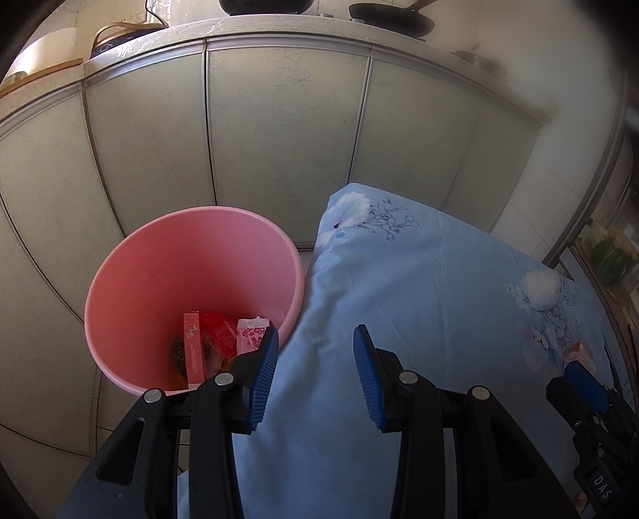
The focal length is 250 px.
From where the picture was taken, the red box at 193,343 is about 289 millimeters away.
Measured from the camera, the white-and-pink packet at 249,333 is 348 millimeters away.
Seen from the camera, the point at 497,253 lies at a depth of 286 millimeters.
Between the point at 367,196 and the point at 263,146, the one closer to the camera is the point at 367,196.
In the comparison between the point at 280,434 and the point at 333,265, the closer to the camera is the point at 280,434.
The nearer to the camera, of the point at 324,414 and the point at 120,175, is the point at 324,414.
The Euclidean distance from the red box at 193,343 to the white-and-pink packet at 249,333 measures 88 millimeters.
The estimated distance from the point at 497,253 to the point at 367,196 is 208 millimeters.
